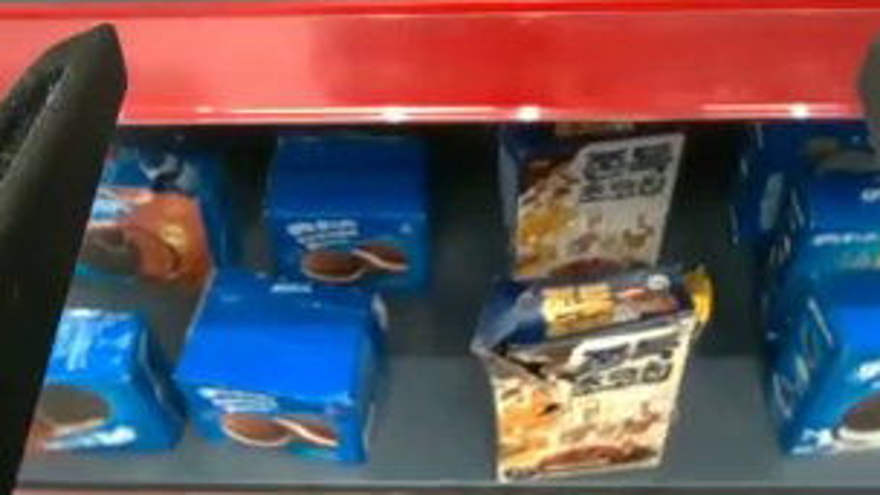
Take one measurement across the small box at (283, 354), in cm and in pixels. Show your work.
Actual span ≈ 9.6 cm
Edges: (266, 447), (296, 284)
Span in the image = √((296 − 266)² + (447 − 284)²) = 166 px
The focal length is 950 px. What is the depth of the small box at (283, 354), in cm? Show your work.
Depth = focal length × actual span ÷ span in the image = 950 × 9.6 ÷ 166 = 54.9 cm
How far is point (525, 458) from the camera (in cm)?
53.9
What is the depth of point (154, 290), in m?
0.638
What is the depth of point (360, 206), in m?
0.600
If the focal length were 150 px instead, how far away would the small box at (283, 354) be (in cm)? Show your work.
Depth = focal length × actual span ÷ span in the image = 150 × 9.6 ÷ 166 = 8.7 cm
